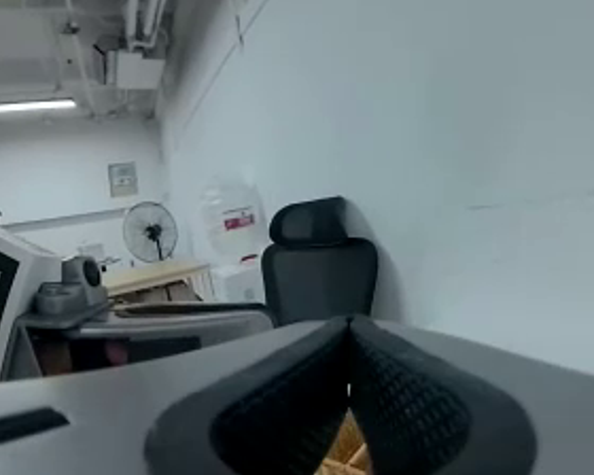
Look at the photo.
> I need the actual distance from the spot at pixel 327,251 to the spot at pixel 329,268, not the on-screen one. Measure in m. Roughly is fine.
Looks like 0.06 metres.
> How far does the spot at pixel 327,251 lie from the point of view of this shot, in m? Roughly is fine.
Somewhere near 1.08 metres.
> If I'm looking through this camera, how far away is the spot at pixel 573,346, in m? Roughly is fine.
I'd estimate 0.52 metres.
